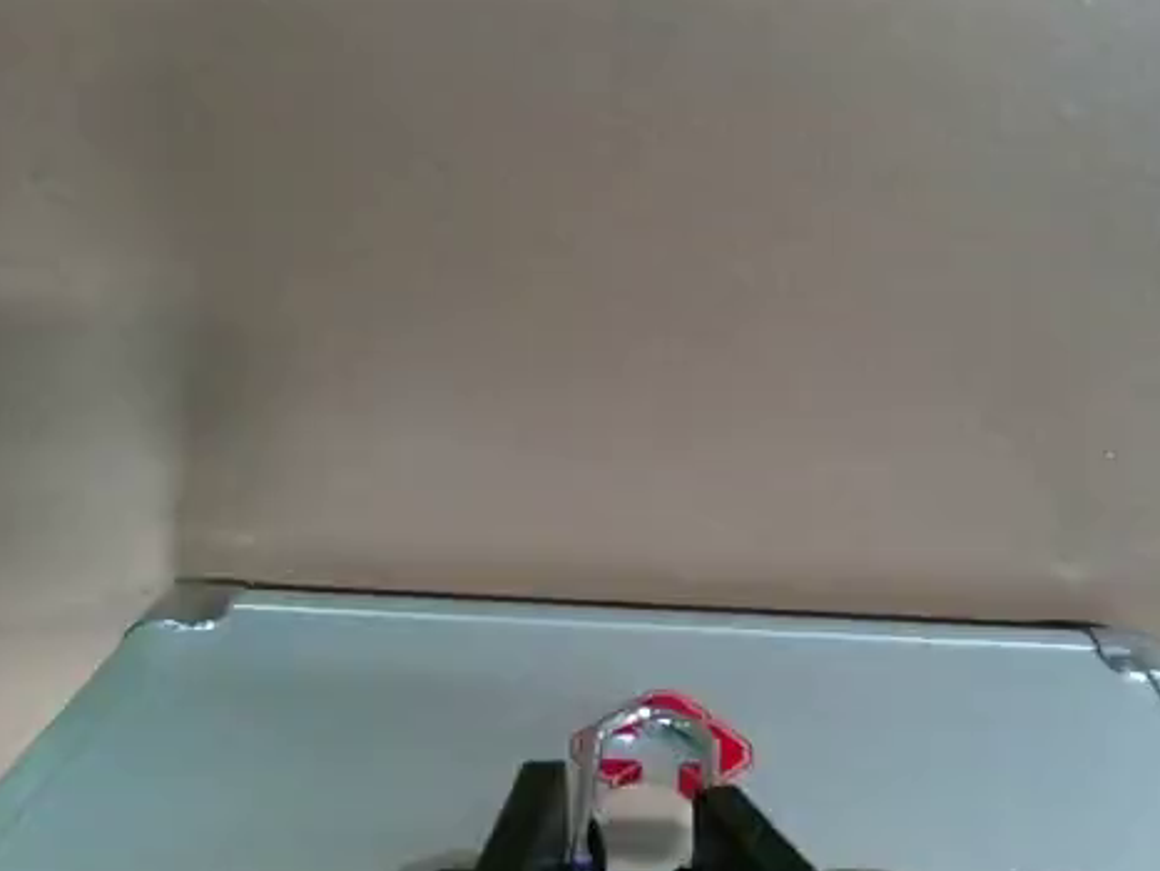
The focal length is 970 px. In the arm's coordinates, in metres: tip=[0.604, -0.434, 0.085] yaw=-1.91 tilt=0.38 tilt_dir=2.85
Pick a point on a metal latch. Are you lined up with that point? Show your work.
Metal latch: at (643, 867)
Going straight down, the gripper lands at: (645, 817)
Gap right in the picture: about -0.001 m
Gap up in the picture: about -0.003 m
Picture right, in the arm's axes = (cos(yaw), sin(yaw)) = (cos(-1.91), sin(-1.91)) = (-0.333, -0.943)
Picture up, in the arm's axes = (-sin(yaw), cos(yaw)) = (0.943, -0.333)
Move = gap right * picture right + gap up * picture up = -0.001 * (-0.333, -0.943) + (-0.003) * (0.943, -0.333) = (-0.002, 0.002) m
New position = tip + move = (0.604, -0.434) + (-0.002, 0.002) = (0.602, -0.432) m
Distance to move = sqrt((-0.002)^2 + 0.002^2) = 0.003 m
Lined up (within 0.02 m)? 0.003 < 0.02, so yes
